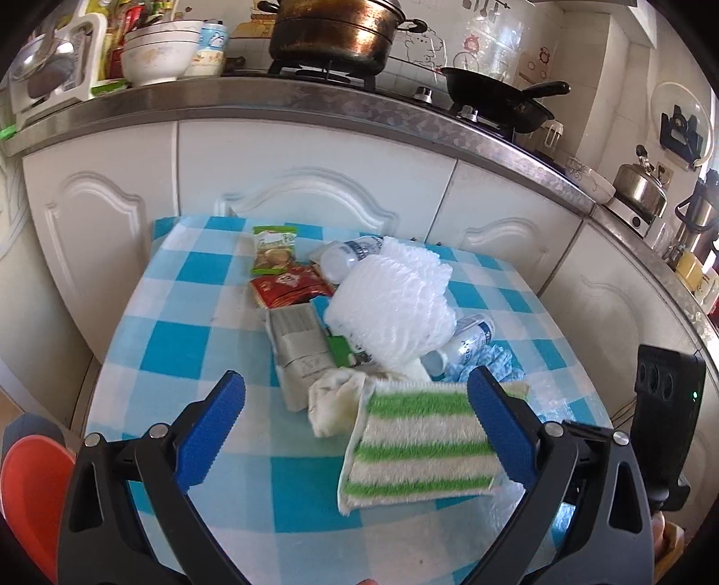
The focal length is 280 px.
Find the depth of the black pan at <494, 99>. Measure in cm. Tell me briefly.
Estimated at 44.0 centimeters.
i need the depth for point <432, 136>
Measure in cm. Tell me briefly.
Roughly 31.2 centimeters.
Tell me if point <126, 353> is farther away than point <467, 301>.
no
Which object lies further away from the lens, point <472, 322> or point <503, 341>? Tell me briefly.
I'd go with point <503, 341>.
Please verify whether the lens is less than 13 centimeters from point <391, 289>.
no
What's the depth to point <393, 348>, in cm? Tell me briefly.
That's 17.3 centimeters.
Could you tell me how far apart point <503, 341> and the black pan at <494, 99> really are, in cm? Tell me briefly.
52.6 centimeters
